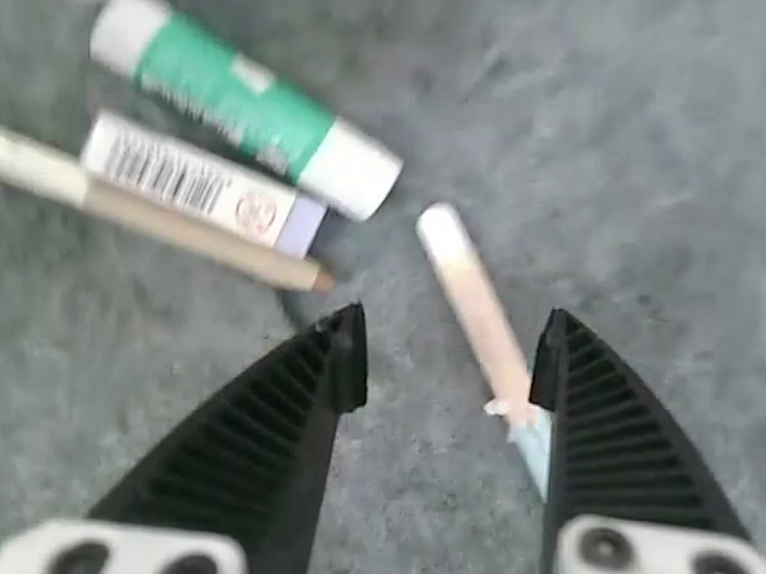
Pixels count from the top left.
depth to the green-and-white glue stick:
16.2 cm
the green-and-white glue stick - width:
2.0 cm
the green-and-white glue stick real-world length:
8.2 cm
